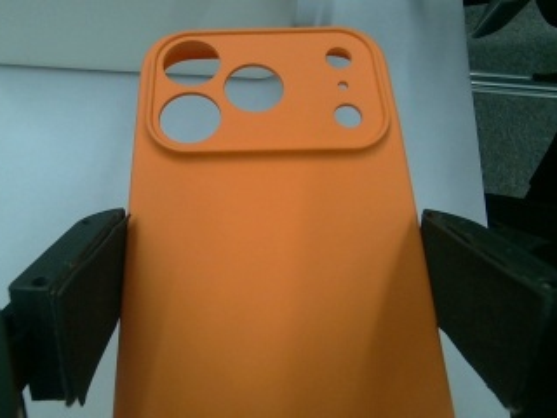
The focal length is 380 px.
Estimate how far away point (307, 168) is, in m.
0.09
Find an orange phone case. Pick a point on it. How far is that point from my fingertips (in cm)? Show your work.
Where the fingertips would meet: at (264, 234), depth ≈ 11.4 cm
Orange phone case: at (279, 321), depth ≈ 7.9 cm
Forward = object depth - fingertip depth = 7.9 - 11.4 = -3.5 cm
Right of the fingertips ≈ 0.0 cm
Down from the fingertips ≈ 1.6 cm
Distance = √(forward² + right² + down²) = √((-3.5)² + 0.0² + 1.6²) = 3.8 cm
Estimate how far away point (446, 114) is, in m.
0.24
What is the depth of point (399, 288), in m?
0.08
